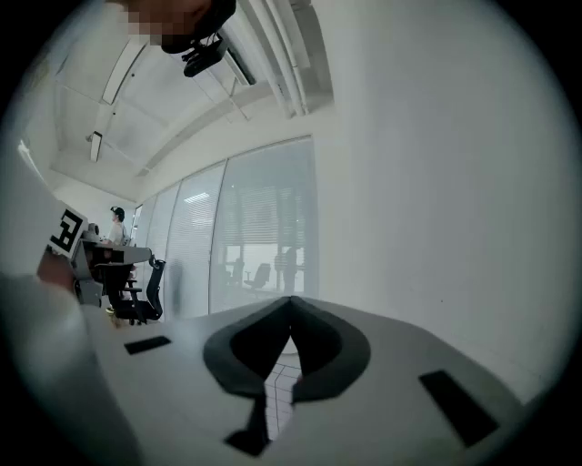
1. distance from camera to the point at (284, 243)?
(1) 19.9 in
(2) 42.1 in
2
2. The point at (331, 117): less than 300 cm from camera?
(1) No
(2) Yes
2
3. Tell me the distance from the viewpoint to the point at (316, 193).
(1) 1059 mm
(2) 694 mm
1
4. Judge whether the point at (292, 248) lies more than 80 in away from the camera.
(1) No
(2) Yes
1
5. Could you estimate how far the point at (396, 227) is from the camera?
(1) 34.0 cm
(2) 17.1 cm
1
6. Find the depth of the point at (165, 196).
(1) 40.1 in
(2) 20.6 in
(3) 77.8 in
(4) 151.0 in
3
